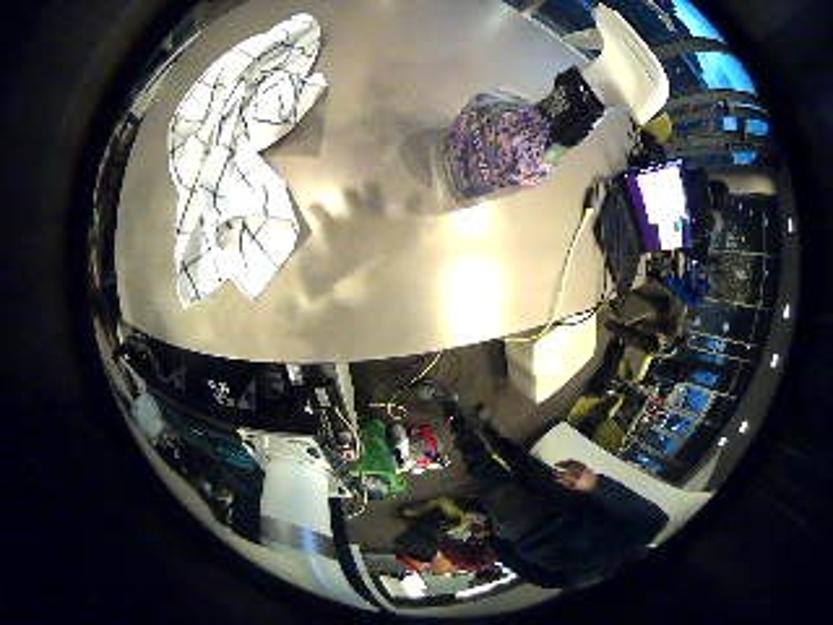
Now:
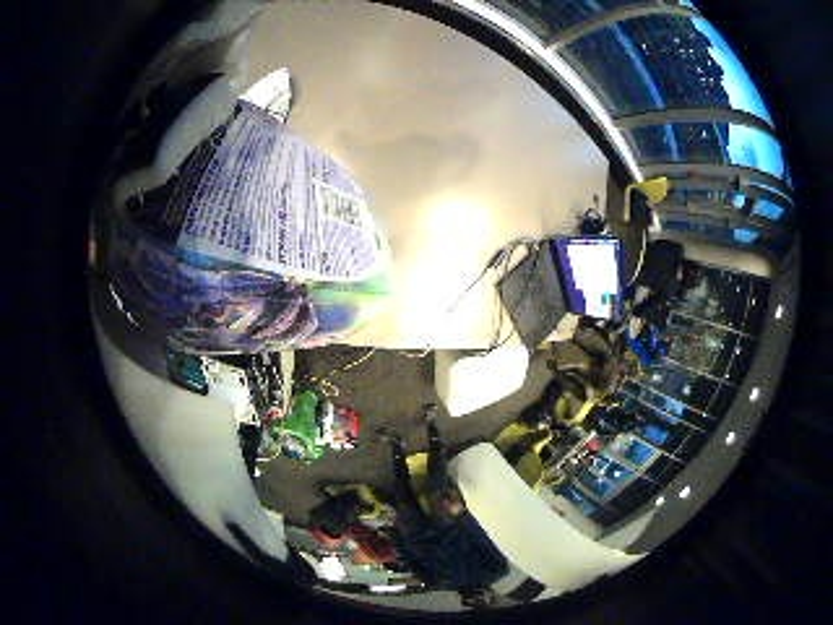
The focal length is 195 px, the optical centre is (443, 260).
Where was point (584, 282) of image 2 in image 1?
[655, 214]
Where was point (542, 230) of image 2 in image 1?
[609, 168]
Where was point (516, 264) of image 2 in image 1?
[602, 204]
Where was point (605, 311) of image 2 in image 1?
[679, 239]
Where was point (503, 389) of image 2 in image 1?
[579, 360]
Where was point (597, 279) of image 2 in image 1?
[668, 207]
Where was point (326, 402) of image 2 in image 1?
[395, 426]
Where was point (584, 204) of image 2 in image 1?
[625, 142]
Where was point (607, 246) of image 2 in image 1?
[673, 168]
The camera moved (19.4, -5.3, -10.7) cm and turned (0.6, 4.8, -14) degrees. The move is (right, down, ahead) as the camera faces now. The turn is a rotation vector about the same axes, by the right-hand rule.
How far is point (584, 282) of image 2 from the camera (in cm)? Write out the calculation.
In image 1: (655, 214)
Lens distortion: too large to triangulate
Depth ≈ 57.0 cm
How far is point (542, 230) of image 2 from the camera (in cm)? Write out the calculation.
In image 1: (609, 168)
Lens distortion: too large to triangulate
Depth ≈ 59.7 cm
